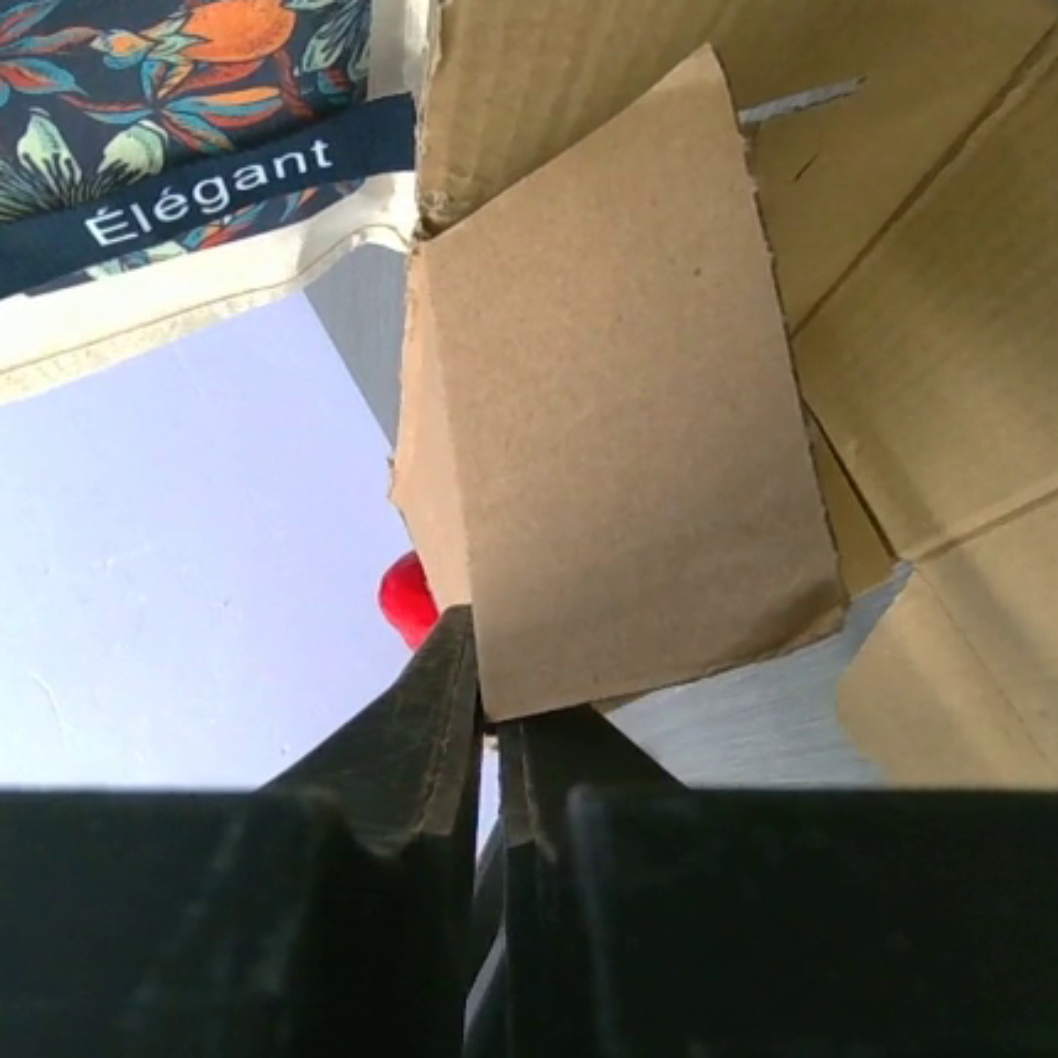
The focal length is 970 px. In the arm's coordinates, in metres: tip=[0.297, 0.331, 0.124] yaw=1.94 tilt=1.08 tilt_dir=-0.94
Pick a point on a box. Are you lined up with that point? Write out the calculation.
Box: pixel (1037, 260)
Going straight down, the gripper lands at: (1010, 370)
Error right in the picture ≈ -0.008 m, ignoring height (the point only appears right of the landing spot because of the viewpoint)
Error up in the picture ≈ 0.021 m
Picture right, in the arm's axes = (cos(yaw), sin(yaw)) = (cos(1.94), sin(1.94)) = (-0.361, 0.933)
Picture up, in the arm's axes = (-sin(yaw), cos(yaw)) = (-0.933, -0.361)
Move = error right × picture right + error up × picture up = -0.008 × (-0.361, 0.933) + 0.021 × (-0.933, -0.361) = (-0.017, -0.015) m
Goal = tip + move = (0.297, 0.331) + (-0.017, -0.015) = (0.280, 0.316) m
Distance to move = √((-0.017)² + (-0.015)²) = 0.023 m
Lined up (within 0.02 m)? 0.023 ≥ 0.02, so no
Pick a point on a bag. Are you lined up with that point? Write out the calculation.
Bag: pixel (28, 156)
Going straight down, the gripper lands at: (1010, 370)
Error right in the picture ≈ -0.227 m
Error up in the picture ≈ -0.072 m, ignoring height (the point only appears above the landing spot because of the viewpoint)
Picture right, in the arm's axes = (cos(yaw), sin(yaw)) = (cos(1.94), sin(1.94)) = (-0.361, 0.933)
Picture up, in the arm's axes = (-sin(yaw), cos(yaw)) = (-0.933, -0.361)
Move = error right × picture right + error up × picture up = -0.227 × (-0.361, 0.933) + (-0.072) × (-0.933, -0.361) = (0.149, -0.186) m
Goal = tip + move = (0.297, 0.331) + (0.149, -0.186) = (0.446, 0.145) m
Distance to move = √(0.149² + (-0.186)²) = 0.238 m
Lined up (within 0.02 m)? 0.238 ≥ 0.02, so no
